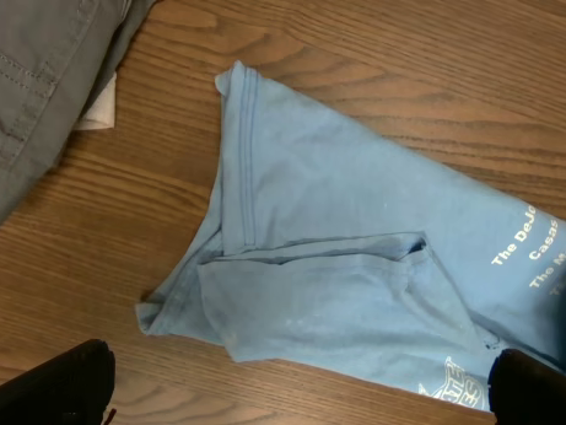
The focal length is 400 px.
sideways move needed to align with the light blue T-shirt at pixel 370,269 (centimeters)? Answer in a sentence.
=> Lining my fingers up with the light blue T-shirt at pixel 370,269 takes a sideways move of 5.0 centimeters to the right.
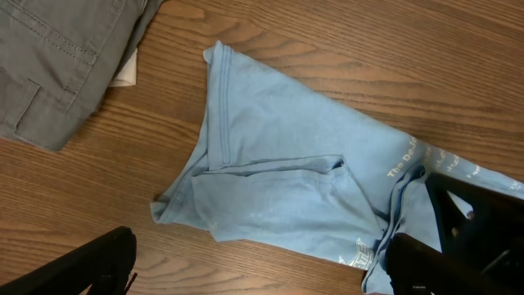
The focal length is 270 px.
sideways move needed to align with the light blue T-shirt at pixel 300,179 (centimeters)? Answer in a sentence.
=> Lining my fingers up with the light blue T-shirt at pixel 300,179 takes a sideways move of 4.3 centimeters to the right.
